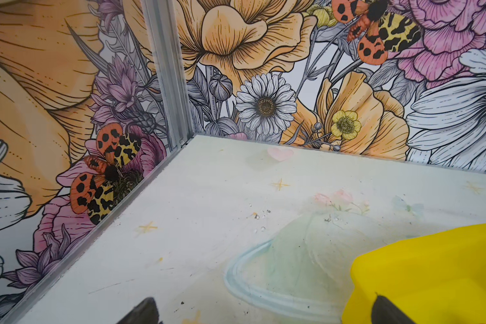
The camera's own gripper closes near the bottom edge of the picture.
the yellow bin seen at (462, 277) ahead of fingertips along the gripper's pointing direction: 4.0 inches
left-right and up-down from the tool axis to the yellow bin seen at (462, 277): 8.2 inches right, 3.8 inches down
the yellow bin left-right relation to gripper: right
